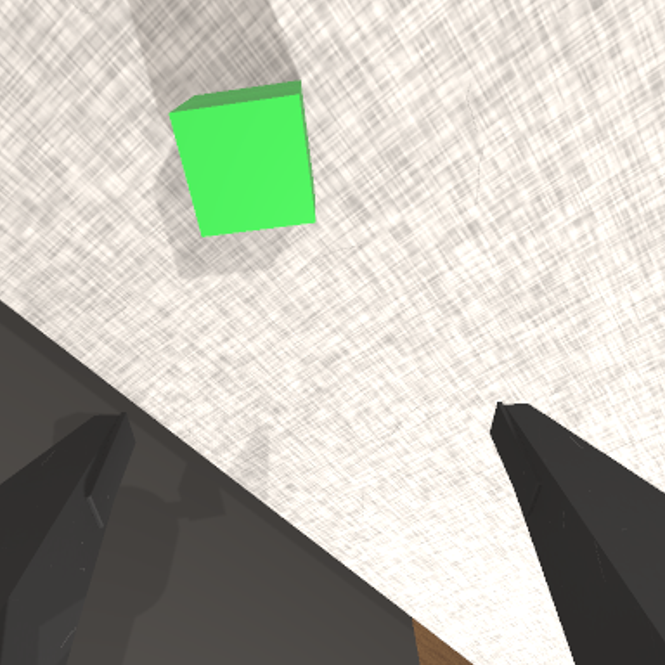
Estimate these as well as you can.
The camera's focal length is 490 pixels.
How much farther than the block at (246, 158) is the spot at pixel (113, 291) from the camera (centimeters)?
6.9
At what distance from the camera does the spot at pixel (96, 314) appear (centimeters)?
23.4
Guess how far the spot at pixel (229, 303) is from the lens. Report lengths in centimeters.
23.4
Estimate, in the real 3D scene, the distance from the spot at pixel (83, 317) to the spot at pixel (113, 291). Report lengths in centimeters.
2.3
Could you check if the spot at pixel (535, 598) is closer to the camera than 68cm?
yes
